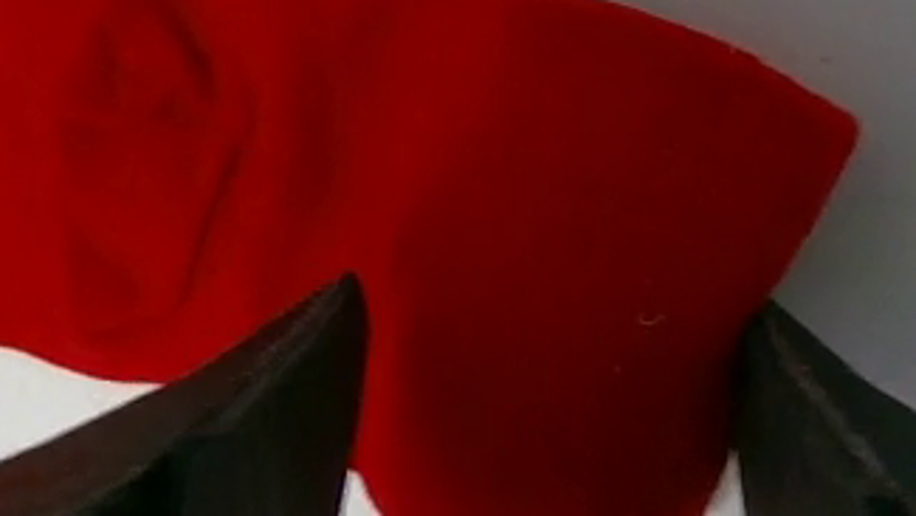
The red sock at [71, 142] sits 0.08 meters from the gripper's fingertips.
